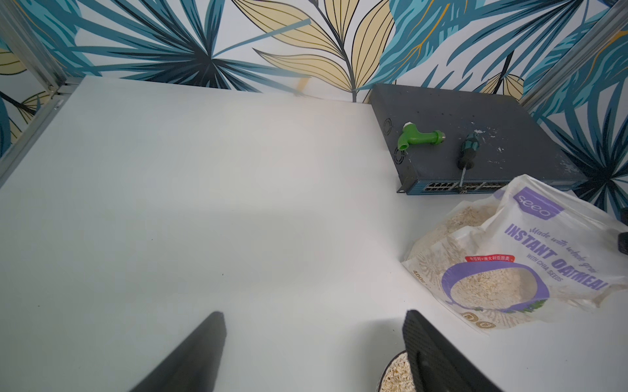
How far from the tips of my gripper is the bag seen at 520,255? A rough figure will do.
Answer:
0.25 m
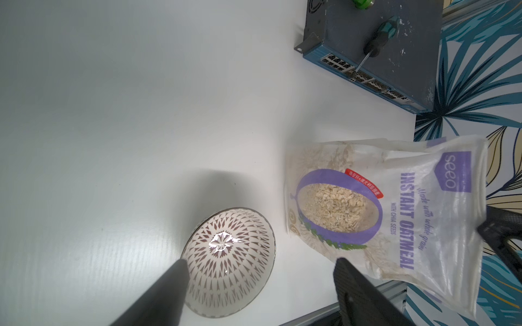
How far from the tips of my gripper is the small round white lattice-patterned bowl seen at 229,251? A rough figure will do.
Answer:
0.17 m
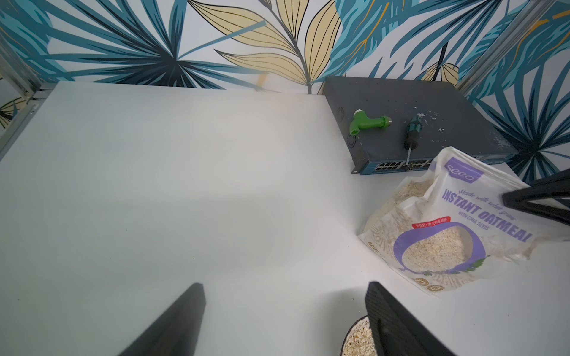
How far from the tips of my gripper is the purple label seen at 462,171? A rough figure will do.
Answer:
0.23 m
